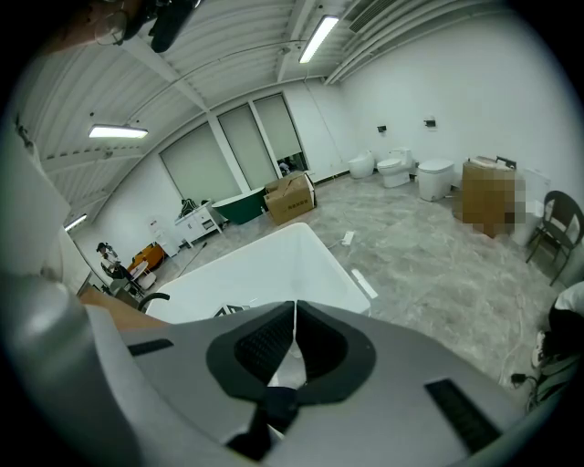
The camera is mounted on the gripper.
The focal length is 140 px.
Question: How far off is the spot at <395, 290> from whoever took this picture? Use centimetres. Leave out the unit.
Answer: 84

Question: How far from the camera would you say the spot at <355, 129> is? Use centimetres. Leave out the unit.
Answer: 288

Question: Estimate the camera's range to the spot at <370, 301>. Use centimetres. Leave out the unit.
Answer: 86

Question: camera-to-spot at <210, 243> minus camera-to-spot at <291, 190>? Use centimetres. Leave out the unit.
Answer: 67

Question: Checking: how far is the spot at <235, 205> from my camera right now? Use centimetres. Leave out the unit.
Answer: 272

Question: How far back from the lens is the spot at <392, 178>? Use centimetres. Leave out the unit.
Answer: 201

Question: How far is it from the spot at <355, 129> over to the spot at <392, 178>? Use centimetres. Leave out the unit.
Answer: 191

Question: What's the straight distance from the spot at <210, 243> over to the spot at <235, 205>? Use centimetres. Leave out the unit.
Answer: 105

